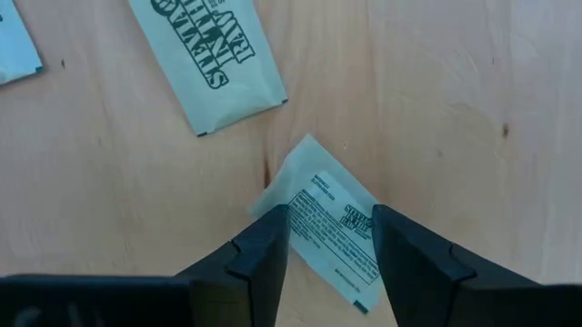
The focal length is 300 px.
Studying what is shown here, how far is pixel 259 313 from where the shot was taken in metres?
0.066

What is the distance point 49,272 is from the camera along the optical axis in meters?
0.098

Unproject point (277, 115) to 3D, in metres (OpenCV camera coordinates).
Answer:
(-0.005, -0.015, 0.090)

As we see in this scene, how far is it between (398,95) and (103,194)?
0.098m

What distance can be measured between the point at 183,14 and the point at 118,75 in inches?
1.06

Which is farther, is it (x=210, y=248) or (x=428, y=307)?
(x=210, y=248)

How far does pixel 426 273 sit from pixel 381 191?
1.30 inches

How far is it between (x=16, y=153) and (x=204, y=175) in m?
0.058

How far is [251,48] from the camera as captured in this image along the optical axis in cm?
8.4

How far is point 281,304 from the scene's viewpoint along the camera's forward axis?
10.2 cm

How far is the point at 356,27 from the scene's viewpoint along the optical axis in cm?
8.6

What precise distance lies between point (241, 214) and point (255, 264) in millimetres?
35

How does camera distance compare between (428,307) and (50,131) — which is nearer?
(428,307)

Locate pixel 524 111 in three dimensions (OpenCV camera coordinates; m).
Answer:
(0.072, -0.017, 0.091)

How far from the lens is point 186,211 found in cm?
9.5

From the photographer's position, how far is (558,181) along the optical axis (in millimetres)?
96

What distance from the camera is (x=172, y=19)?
0.267 ft

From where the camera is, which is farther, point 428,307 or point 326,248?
point 326,248

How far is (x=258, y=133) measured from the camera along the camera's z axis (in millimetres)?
91

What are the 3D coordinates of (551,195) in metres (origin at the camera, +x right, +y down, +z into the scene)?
(0.086, 0.010, 0.097)

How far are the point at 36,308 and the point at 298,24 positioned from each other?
0.275 feet
